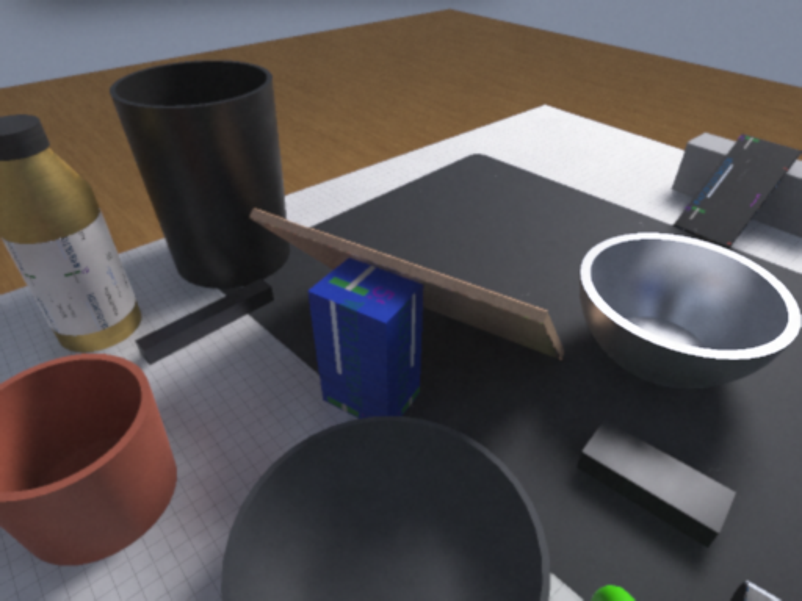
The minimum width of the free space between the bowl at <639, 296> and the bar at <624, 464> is 3.6 cm.
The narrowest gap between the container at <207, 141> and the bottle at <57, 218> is 3.5 cm.
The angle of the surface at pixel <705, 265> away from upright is 12°.
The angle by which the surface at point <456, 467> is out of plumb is 38°.
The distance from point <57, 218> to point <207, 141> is 9.1 cm.
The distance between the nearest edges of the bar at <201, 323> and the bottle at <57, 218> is 2.1 cm.
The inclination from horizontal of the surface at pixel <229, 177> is 88°.
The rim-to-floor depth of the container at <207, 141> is 13.1 cm.
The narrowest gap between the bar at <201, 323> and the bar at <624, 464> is 22.6 cm.
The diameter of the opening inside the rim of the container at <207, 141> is 9.2 cm.
